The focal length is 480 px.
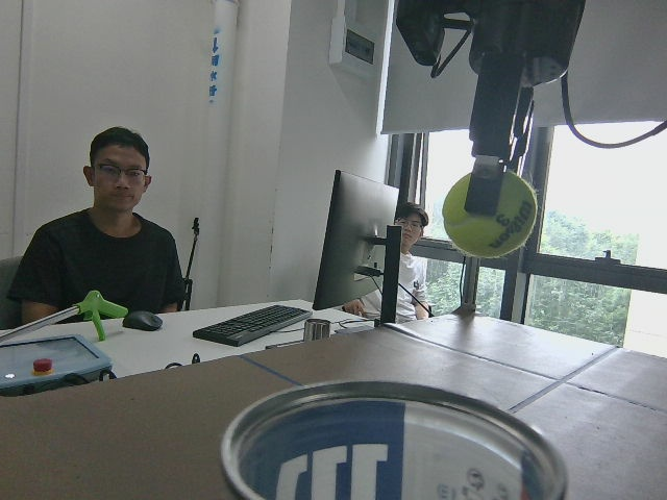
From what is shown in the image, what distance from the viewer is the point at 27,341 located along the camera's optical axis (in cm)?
102.7

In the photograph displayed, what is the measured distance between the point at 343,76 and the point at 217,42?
27.86 inches

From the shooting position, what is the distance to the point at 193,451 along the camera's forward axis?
0.504 m

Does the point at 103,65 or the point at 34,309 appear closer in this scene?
the point at 34,309

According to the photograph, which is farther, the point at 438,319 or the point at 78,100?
the point at 78,100

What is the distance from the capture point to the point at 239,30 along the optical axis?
2.638 metres

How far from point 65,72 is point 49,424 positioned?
235.1 centimetres

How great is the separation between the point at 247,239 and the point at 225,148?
1.725ft

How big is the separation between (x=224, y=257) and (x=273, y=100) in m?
0.922

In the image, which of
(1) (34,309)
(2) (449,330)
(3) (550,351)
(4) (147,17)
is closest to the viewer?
(3) (550,351)

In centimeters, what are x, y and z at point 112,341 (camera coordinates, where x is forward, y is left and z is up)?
(119.3, 54.6, -21.8)

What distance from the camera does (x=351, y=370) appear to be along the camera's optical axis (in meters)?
0.808

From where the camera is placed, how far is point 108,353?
1.094m

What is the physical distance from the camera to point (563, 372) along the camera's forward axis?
0.900 m

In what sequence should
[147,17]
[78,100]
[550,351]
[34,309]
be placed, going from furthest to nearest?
[147,17] → [78,100] → [34,309] → [550,351]

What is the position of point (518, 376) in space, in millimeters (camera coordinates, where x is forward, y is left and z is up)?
(856, -326, -219)

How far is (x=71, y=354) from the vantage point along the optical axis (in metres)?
0.987

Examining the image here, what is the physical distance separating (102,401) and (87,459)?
0.470ft

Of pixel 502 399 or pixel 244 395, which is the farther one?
pixel 502 399

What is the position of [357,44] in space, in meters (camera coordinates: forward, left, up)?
(2.750, -0.136, 1.184)

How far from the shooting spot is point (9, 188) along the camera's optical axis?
2.270m

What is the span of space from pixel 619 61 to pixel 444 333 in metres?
1.823

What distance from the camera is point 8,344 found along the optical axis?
1.001 metres
